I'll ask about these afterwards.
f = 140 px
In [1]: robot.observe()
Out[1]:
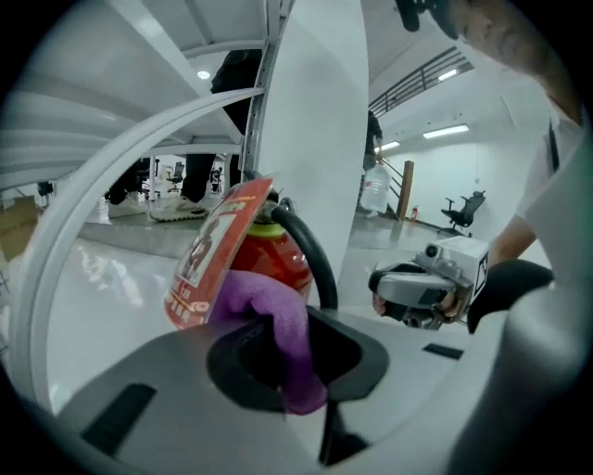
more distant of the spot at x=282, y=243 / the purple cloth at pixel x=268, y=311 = spot at x=282, y=243
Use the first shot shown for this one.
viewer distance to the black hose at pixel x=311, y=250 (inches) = 3.8
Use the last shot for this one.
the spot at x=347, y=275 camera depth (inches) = 21.2
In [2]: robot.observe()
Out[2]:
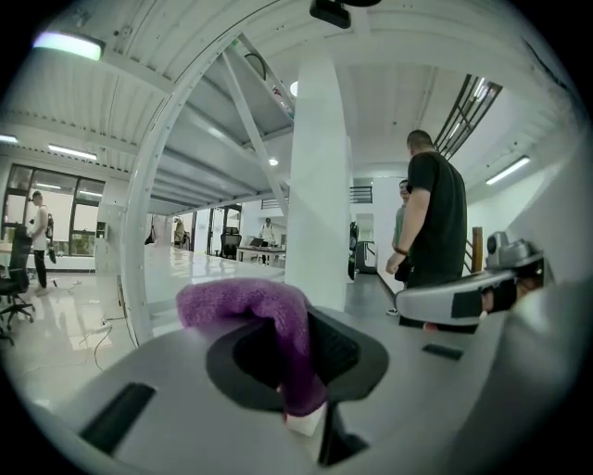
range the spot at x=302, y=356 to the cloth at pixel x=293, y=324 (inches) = 1.1
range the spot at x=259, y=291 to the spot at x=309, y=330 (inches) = 1.7
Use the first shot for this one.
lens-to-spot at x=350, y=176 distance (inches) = 10.5
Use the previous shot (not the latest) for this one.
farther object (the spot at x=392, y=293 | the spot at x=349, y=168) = spot at x=349, y=168
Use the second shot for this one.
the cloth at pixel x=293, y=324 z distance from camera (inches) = 3.0
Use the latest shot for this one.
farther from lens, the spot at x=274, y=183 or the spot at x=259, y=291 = spot at x=274, y=183
